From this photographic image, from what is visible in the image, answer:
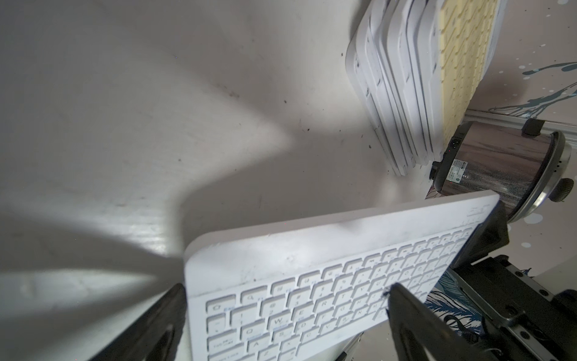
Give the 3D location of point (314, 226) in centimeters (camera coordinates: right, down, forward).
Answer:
(1.3, 2.0, 10.1)

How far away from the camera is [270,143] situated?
0.109m

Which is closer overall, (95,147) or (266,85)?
(95,147)

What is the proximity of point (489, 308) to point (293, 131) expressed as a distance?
0.248 m

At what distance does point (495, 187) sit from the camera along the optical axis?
1.449 ft

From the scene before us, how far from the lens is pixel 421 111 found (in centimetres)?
17.2

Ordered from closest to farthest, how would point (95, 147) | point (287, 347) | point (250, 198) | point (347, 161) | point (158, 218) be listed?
point (95, 147) → point (158, 218) → point (250, 198) → point (287, 347) → point (347, 161)

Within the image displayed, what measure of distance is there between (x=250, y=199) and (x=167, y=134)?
53 millimetres

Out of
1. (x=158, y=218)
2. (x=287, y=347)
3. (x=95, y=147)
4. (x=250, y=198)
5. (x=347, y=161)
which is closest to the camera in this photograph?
(x=95, y=147)

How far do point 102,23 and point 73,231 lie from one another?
0.190 ft

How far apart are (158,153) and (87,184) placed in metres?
0.021

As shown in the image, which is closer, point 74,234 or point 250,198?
point 74,234

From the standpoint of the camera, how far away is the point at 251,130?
0.321ft

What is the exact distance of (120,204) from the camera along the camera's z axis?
0.071m

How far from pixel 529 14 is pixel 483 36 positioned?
32.5 cm

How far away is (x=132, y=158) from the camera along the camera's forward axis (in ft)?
0.224

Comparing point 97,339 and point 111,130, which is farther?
point 97,339

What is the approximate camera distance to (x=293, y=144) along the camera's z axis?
0.404 ft

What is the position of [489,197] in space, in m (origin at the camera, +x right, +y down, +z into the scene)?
(0.168, 0.013, 0.173)

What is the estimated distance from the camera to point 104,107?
59 millimetres

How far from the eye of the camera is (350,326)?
0.581ft

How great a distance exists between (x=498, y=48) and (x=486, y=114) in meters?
0.267

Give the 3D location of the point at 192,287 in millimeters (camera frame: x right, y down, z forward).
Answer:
(-40, 42, 88)
